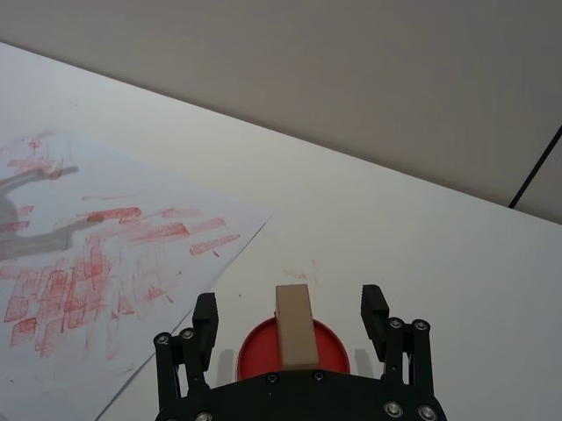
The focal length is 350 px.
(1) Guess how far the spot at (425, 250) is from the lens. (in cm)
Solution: 29.1 centimeters.
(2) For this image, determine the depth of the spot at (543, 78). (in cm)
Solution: 30.3 centimeters.
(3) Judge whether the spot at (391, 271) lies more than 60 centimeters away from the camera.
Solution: No.
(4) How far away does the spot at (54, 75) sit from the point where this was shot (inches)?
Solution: 19.5 inches.
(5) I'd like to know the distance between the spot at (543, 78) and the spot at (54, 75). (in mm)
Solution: 599 millimeters.
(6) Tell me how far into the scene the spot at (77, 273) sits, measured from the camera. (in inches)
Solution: 9.6 inches.
